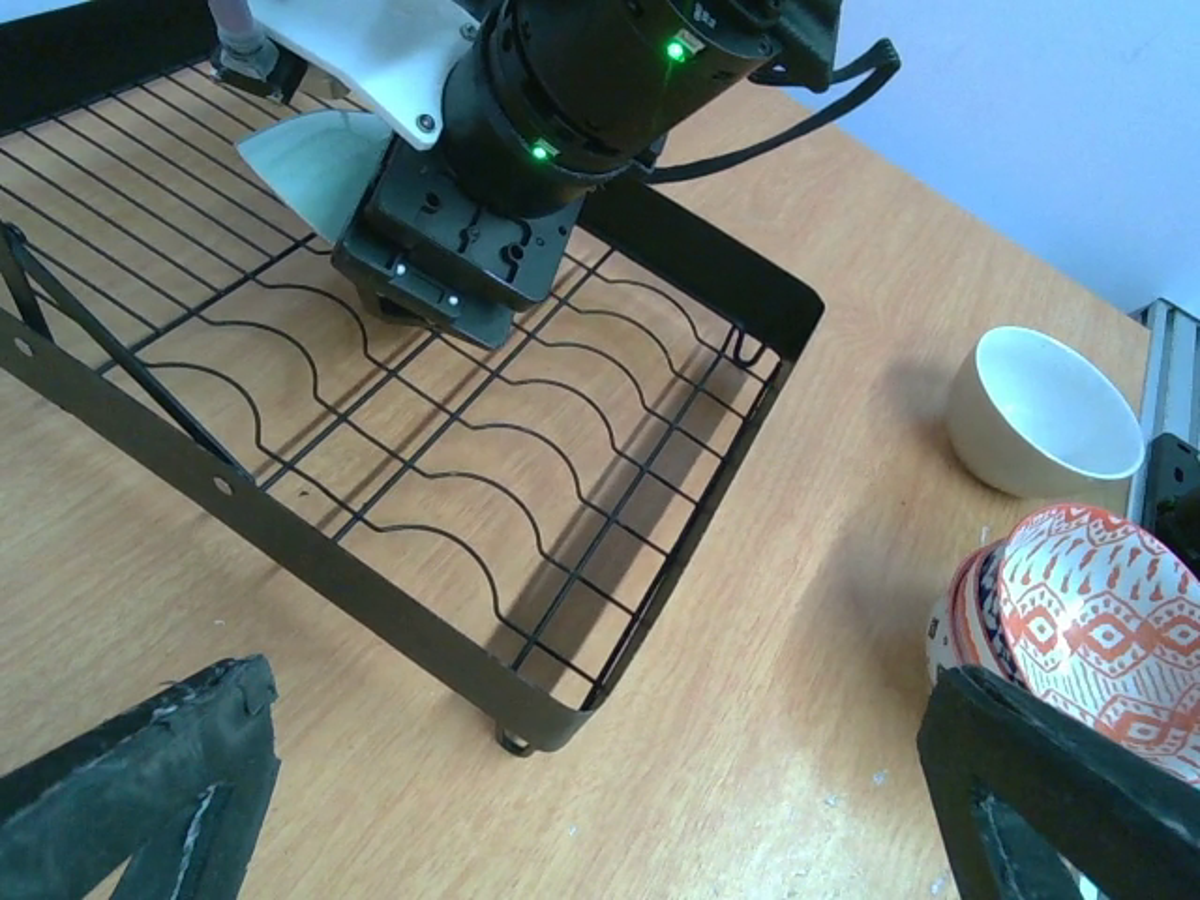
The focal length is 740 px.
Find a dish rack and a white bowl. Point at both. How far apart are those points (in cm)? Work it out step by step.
Dish rack: pixel (501, 507), depth ≈ 35.3 cm
White bowl: pixel (1005, 432), depth ≈ 41.4 cm
Offset across the image ≈ 28.1 cm
Depth offset = 41.4 - 35.3 = 6.1 cm
Total distance = √(offset across the image² + depth offset²) = √(28.1² + 6.1²) = 28.8 cm
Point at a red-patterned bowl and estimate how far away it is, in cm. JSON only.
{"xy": [1097, 600], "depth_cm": 35.1}
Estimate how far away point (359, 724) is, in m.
0.283
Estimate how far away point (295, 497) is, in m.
0.327
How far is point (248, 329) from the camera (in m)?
0.369
